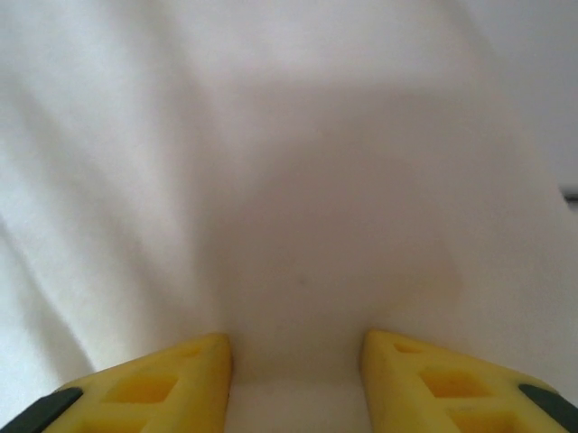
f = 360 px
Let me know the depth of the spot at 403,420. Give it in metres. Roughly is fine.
approximately 0.06 m
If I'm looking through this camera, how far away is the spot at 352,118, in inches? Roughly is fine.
approximately 3 in
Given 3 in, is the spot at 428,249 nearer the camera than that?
no
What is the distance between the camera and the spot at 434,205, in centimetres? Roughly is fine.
approximately 9 cm
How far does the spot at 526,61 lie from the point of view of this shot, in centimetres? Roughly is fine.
approximately 8 cm
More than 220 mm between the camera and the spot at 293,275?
no
